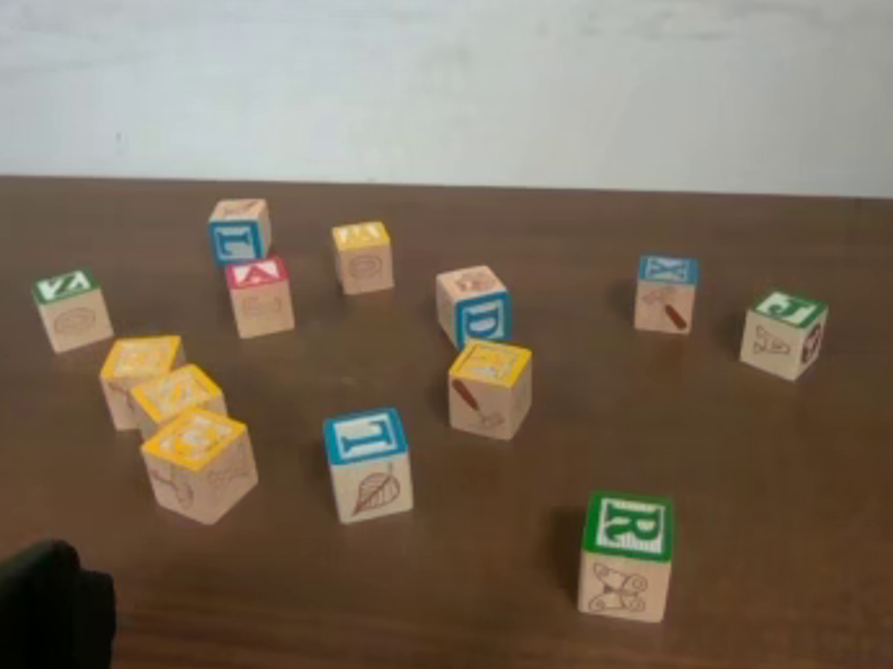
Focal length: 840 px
* **width of the cube @ (365,440):** 3.0 cm
* **measured distance the yellow block @ (491,362) to the cube @ (365,440):** 7.4 cm
* **the yellow block @ (491,362) observed depth:** 38.0 cm
* **estimated depth of the cube @ (365,440):** 33.3 cm
